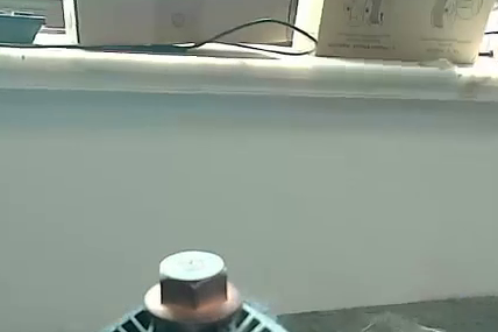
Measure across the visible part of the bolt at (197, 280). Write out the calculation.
Physical size ≈ 1.4 cm
Endpoints: (159, 280), (227, 280)
Size in pixels = 227 - 159 = 68 px
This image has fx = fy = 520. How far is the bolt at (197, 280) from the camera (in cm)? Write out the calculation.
Distance = focal length * physical size / size in pixels = 520 * 1.4 / 68 = 10.7 cm
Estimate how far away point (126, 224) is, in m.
0.489
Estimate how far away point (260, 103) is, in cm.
48.8
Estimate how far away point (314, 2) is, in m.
0.498
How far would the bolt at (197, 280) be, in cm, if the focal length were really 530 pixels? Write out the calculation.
Distance = focal length * physical size / size in pixels = 530 * 1.4 / 68 = 10.9 cm
